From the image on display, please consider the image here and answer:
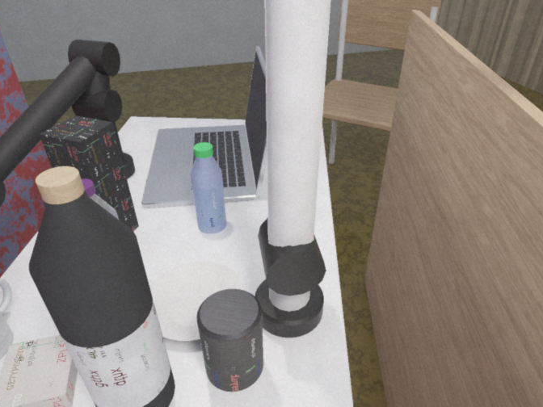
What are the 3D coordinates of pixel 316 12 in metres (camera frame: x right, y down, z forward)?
(0.038, -0.162, 0.345)

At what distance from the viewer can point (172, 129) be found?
1080 millimetres

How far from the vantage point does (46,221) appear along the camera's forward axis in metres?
0.335

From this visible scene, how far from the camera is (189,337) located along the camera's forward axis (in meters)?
0.556

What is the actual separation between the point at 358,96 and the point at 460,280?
1.283 meters

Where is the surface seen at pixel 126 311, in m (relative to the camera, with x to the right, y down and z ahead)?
(-0.130, 0.097, 0.379)

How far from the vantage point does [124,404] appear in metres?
0.443

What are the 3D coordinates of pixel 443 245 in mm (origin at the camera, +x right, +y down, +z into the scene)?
(317, 78, 735)

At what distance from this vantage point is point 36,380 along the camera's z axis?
19.63 inches

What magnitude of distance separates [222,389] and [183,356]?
0.252ft

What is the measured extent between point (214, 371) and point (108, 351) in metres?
0.142

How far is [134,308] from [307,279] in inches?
8.39

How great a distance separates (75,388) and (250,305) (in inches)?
9.60

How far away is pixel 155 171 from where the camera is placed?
910 mm

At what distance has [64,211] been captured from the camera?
33.0 centimetres

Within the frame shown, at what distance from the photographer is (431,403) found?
2.558 ft

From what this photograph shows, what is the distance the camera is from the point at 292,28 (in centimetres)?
35.0
